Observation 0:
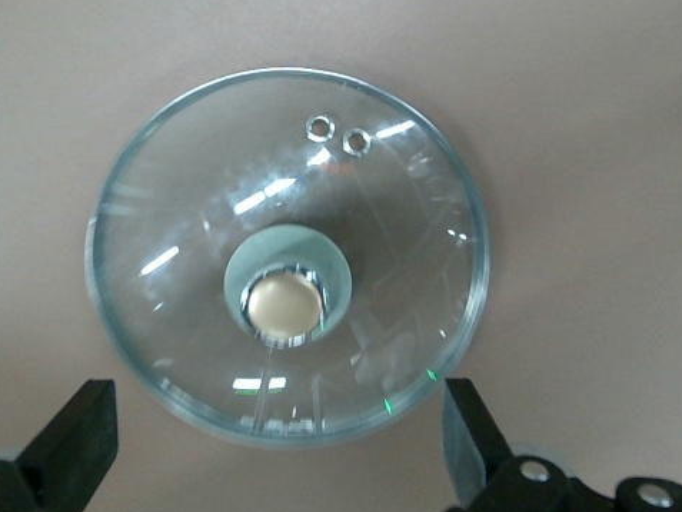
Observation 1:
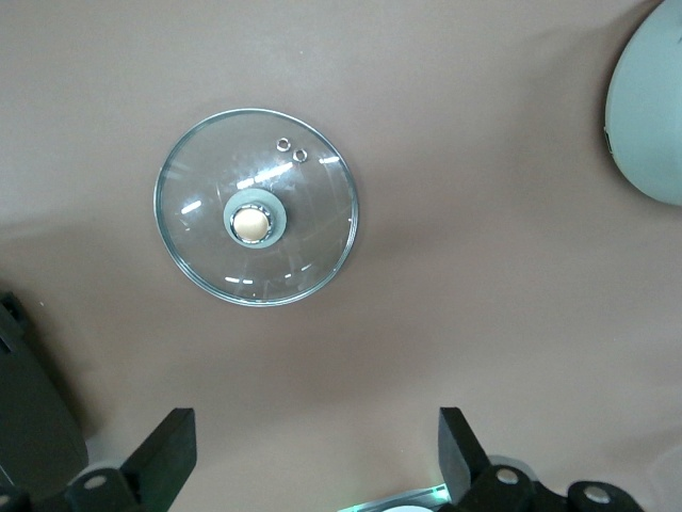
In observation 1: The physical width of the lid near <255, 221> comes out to 9.3 inches.
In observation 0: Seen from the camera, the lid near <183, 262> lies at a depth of 13.1 inches.
